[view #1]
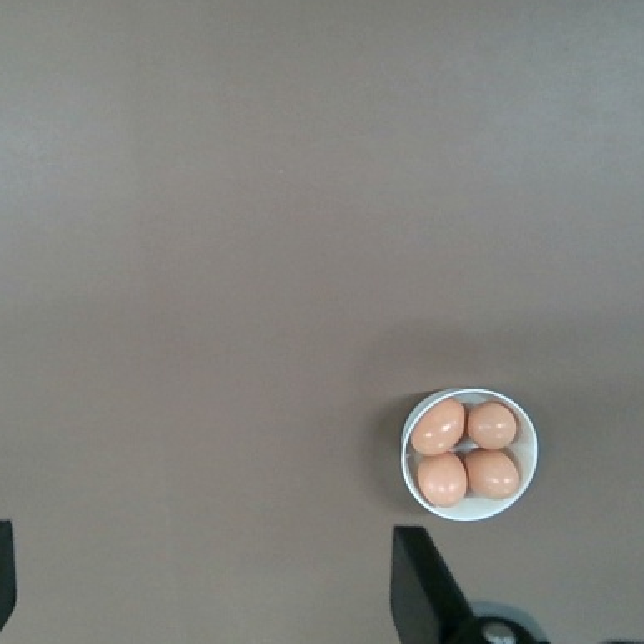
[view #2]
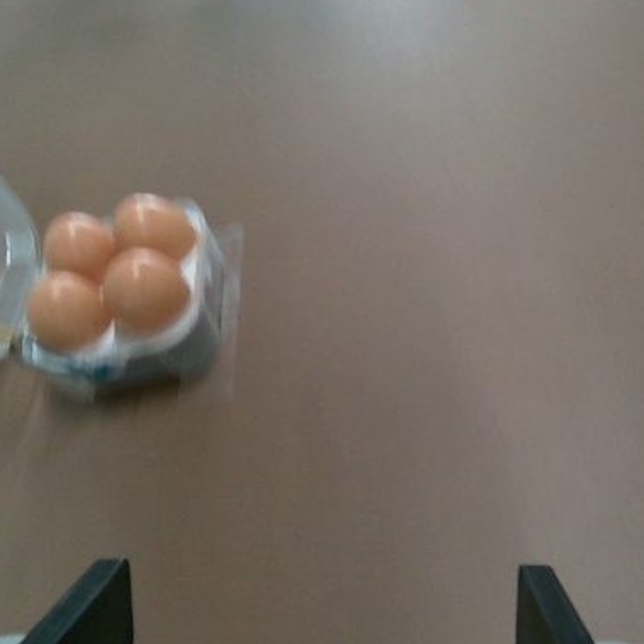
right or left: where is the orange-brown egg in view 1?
right
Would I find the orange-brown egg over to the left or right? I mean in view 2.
left
